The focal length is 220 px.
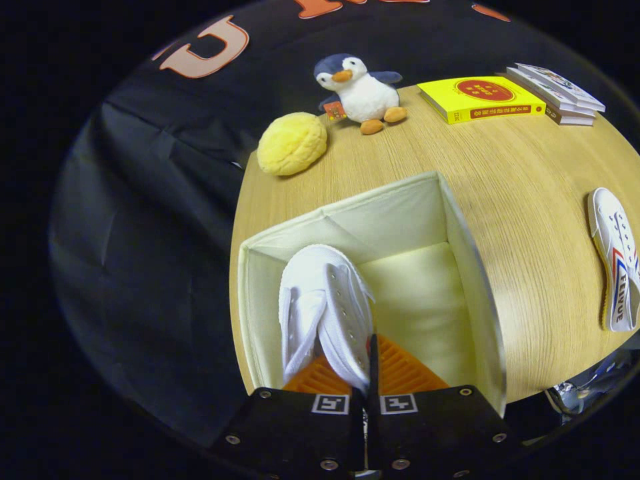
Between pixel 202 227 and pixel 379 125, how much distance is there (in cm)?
76.9

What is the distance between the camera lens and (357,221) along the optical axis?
17.9cm

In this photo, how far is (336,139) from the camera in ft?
1.444

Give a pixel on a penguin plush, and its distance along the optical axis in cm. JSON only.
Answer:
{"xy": [357, 90], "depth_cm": 31.9}

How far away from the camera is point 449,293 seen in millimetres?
226

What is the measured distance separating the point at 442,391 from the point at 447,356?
20.8cm

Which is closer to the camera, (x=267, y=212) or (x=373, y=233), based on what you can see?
(x=373, y=233)

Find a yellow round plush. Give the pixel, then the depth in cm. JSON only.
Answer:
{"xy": [292, 143], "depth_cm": 37.4}

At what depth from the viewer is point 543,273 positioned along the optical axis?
0.554 ft

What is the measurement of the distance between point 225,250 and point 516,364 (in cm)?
101.0

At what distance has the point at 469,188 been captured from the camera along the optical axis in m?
0.262

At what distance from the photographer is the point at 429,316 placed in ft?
0.760

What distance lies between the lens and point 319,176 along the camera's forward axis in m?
0.427

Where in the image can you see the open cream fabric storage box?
[471,280]

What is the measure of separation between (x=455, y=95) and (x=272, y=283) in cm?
49.4

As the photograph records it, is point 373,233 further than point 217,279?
No

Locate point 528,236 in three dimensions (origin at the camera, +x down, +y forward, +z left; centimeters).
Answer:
(-1.0, 19.5, -27.5)

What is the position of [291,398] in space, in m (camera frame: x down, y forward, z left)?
(0.070, 0.064, 0.016)

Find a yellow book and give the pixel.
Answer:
(481, 98)

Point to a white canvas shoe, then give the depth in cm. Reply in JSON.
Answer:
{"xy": [324, 313], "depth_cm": 11.8}

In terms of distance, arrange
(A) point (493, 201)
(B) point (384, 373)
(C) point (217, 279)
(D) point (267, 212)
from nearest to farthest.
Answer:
(B) point (384, 373), (A) point (493, 201), (D) point (267, 212), (C) point (217, 279)

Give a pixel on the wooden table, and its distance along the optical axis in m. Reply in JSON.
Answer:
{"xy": [531, 180], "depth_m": 0.205}

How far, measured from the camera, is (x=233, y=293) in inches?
18.65
